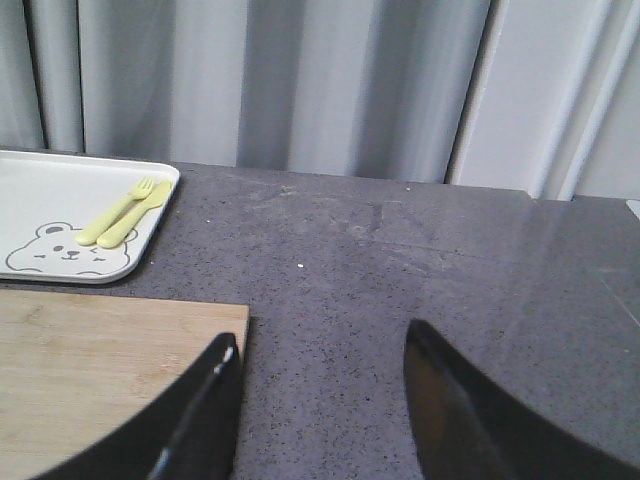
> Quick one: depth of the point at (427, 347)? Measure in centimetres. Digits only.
9.8
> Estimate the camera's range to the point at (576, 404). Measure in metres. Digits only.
0.404
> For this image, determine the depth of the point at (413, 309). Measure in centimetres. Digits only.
48.8
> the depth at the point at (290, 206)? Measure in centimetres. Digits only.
64.8
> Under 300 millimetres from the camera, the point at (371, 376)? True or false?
false
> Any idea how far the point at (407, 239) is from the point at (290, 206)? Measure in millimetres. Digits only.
158
